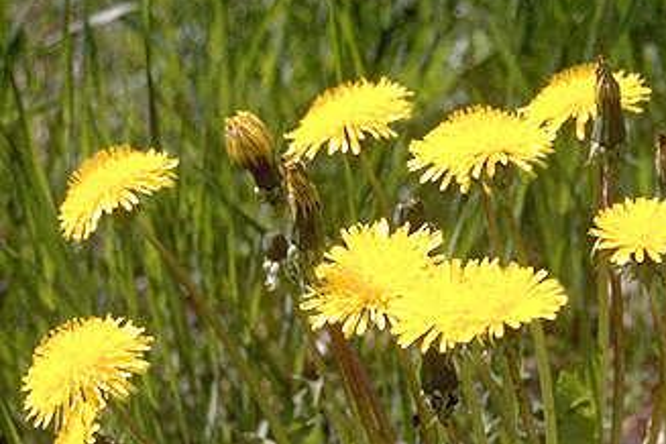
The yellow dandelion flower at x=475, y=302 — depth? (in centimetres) 48.3 cm.
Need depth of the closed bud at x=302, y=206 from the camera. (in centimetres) 50.7 cm.
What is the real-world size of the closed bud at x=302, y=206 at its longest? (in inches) 1.1 in.
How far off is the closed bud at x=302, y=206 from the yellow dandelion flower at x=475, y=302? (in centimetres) 5.3 cm.
